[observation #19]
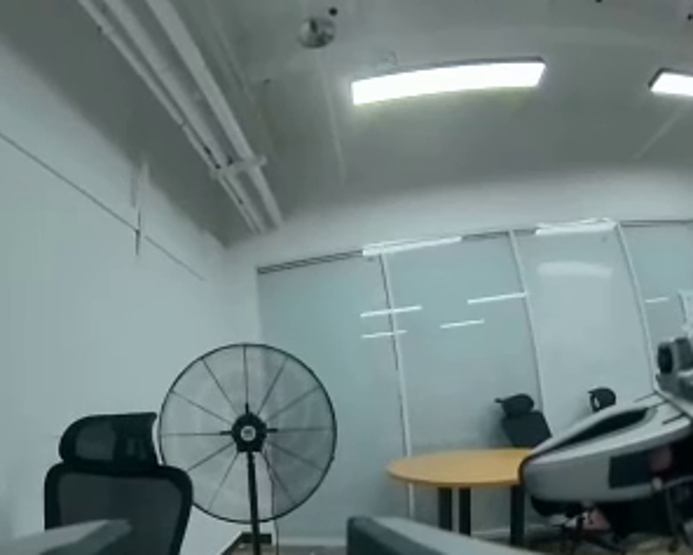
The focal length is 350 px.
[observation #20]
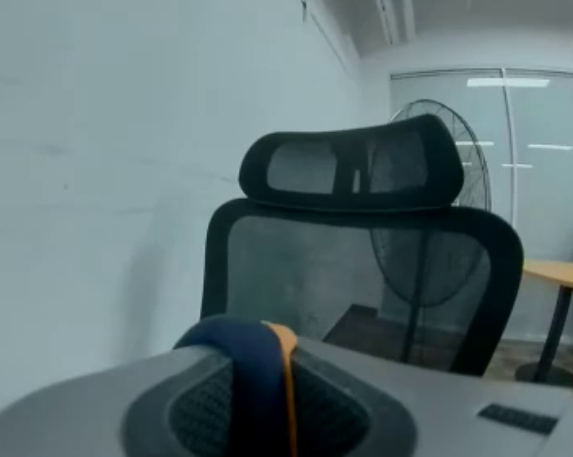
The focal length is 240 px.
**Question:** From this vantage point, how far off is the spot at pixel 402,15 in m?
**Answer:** It's roughly 1.59 metres from the lens.

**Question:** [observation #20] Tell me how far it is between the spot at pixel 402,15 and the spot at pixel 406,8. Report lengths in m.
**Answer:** roughly 0.09 metres

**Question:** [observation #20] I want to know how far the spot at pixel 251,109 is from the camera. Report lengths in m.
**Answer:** The camera is 0.77 metres from the spot at pixel 251,109.

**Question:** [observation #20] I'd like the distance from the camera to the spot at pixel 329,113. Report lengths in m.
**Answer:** About 1.39 metres.

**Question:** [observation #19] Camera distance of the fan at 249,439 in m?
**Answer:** Roughly 1.31 metres.

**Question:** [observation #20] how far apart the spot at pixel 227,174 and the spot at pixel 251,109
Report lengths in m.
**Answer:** They're about 0.26 metres apart.

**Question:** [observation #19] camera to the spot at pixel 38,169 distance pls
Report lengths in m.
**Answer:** Somewhere near 1.03 metres.

